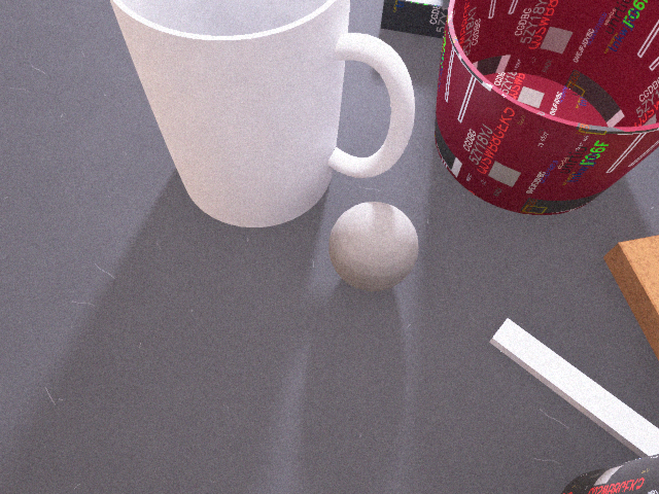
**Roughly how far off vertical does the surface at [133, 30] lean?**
1 deg

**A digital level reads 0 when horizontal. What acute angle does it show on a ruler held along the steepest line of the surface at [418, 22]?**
90 deg

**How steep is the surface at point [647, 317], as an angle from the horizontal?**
90 deg

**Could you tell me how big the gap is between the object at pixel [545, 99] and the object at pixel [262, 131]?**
34 mm

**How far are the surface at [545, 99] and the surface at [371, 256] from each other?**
177 mm

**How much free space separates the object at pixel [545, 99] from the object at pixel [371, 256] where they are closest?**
50 mm

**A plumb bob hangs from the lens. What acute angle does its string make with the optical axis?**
30 deg

